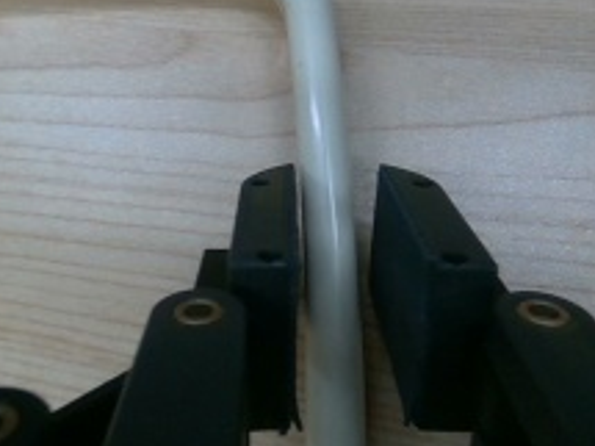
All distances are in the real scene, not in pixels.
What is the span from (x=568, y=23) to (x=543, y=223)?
0.045 metres

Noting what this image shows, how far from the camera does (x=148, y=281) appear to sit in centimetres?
11.7

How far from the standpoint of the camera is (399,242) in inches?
3.28

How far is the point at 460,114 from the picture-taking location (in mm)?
123

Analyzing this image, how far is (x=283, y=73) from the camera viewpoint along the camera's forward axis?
0.416ft

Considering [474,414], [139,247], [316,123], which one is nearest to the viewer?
[474,414]

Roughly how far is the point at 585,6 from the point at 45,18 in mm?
119

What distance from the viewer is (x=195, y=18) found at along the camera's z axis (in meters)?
0.131

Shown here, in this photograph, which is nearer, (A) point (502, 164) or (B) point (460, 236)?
(B) point (460, 236)

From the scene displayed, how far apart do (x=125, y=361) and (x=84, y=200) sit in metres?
0.034

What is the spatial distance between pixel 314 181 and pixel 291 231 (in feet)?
0.054

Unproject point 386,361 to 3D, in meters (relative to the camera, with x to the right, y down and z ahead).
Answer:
(0.013, 0.021, 0.093)

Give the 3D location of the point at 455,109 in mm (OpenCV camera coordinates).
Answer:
(32, -23, 123)

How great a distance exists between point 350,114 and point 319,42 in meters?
0.024

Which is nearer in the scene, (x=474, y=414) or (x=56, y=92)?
(x=474, y=414)

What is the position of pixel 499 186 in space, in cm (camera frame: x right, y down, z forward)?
(3.9, -0.7, 11.9)

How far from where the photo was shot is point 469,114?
0.402 ft

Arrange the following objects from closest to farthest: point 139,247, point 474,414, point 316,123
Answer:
point 474,414 → point 316,123 → point 139,247

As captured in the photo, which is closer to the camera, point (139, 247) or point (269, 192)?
point (269, 192)

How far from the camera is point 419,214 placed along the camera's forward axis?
82mm

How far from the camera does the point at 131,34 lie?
13.1 cm

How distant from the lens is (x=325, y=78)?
10.0 centimetres

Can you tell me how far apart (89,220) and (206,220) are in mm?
24
